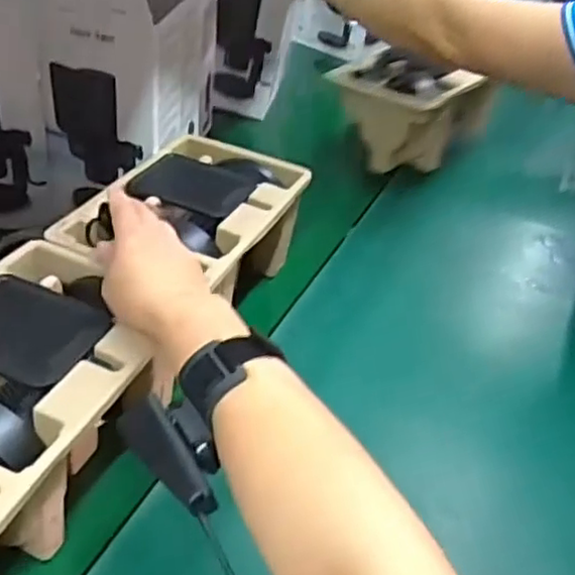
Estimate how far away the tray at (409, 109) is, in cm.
89.9
